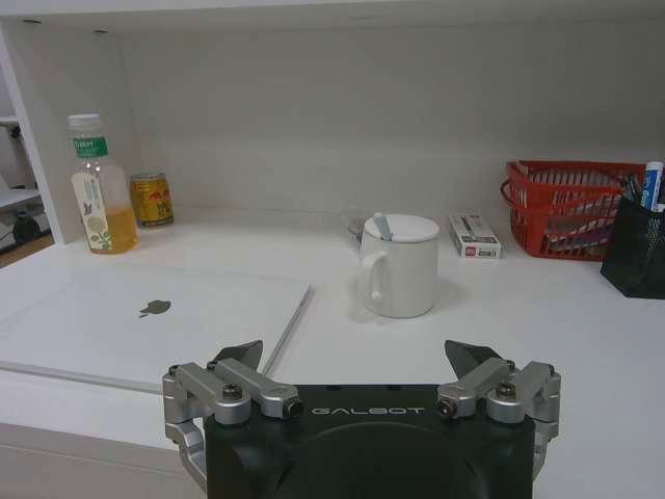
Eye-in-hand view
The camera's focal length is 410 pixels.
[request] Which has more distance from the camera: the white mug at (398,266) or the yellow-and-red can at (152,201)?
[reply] The yellow-and-red can is the farther one.
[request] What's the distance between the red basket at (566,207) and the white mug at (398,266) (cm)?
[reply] My estimate is 28.8 centimeters.
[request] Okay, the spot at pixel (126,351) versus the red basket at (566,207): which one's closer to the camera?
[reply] The spot at pixel (126,351), it seems.
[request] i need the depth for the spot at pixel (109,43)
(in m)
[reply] 0.733 meters from the camera.
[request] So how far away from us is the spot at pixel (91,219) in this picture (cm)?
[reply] Estimated at 60.6 centimeters.
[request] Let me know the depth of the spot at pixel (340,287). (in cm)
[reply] Roughly 53.1 centimeters.
